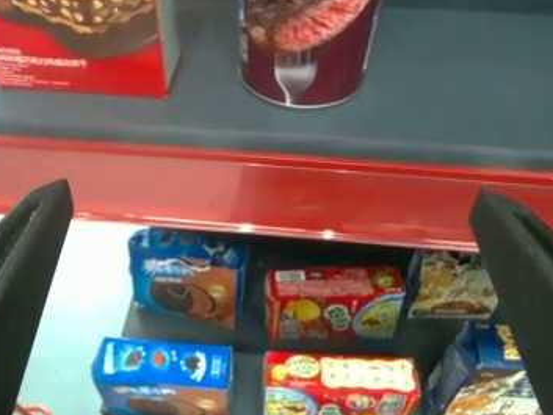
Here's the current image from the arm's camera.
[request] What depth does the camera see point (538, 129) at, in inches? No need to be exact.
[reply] 10 in
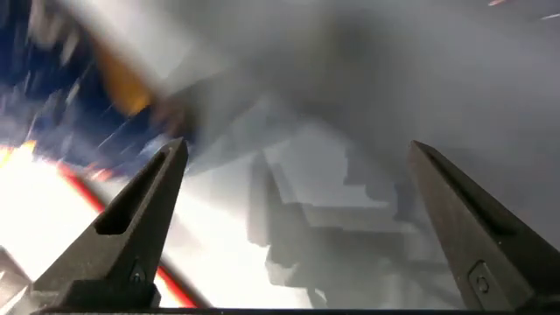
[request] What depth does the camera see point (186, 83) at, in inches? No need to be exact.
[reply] 10 in
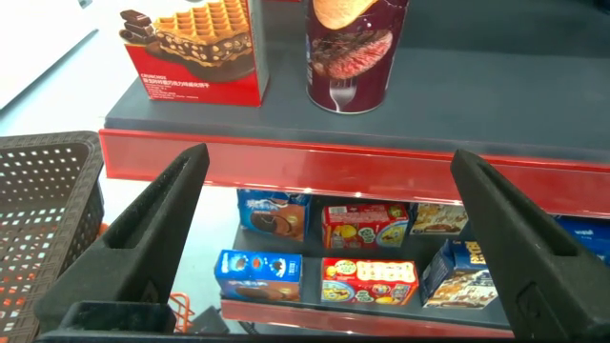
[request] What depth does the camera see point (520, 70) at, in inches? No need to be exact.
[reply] 11 in
